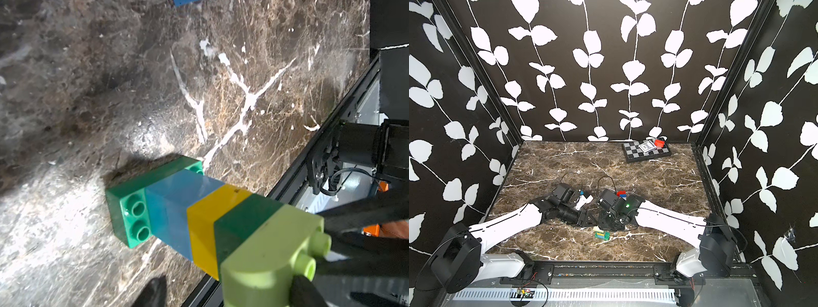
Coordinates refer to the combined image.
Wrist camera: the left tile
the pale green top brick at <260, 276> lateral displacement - right by 1.2 centimeters
